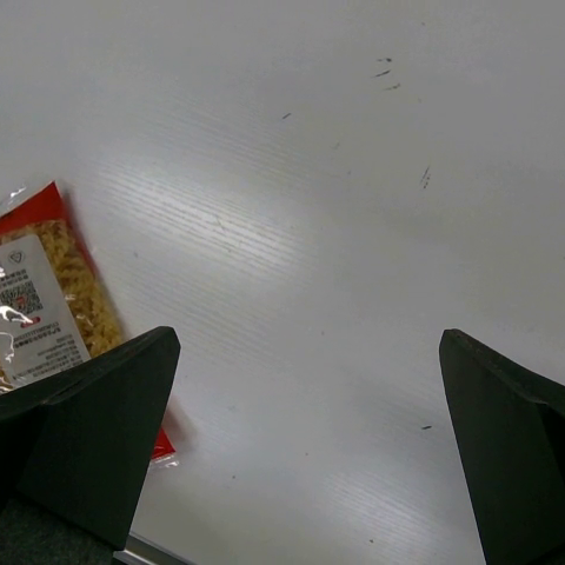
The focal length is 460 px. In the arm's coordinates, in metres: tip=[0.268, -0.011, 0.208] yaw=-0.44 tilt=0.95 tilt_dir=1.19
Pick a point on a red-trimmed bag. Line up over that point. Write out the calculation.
Red-trimmed bag: at (20, 296)
Spot straight below the gripper: (340, 325)
Offset right in the image ~ -0.224 m
Offset up in the image ~ 0.021 m
Image right, in the arm's axes = (cos(yaw), sin(yaw)) = (cos(-0.44), sin(-0.44)) = (0.905, -0.426)
Image up, in the arm's axes = (-sin(yaw), cos(yaw)) = (0.426, 0.905)
Move = offset right * image right + offset up * image up = -0.224 * (0.905, -0.426) + 0.021 * (0.426, 0.905) = (-0.194, 0.114) m
New position = tip + move = (0.268, -0.011) + (-0.194, 0.114) = (0.074, 0.103) m
Distance to move = sqrt((-0.194)**2 + 0.114**2) = 0.225 m
Already lined up (within 0.02 m)? 0.225 >= 0.02, so no
